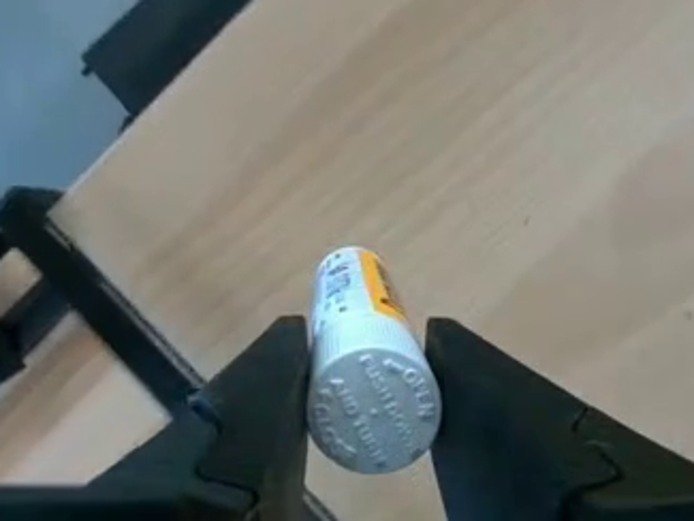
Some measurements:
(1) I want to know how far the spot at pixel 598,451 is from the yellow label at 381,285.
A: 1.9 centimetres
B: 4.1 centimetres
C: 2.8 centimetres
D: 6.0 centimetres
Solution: D
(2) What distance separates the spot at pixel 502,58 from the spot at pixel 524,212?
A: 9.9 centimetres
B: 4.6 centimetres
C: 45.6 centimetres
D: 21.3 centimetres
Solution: B
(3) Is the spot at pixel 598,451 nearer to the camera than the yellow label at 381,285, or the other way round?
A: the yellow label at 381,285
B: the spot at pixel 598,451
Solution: B
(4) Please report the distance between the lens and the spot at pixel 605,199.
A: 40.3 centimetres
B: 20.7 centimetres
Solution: B
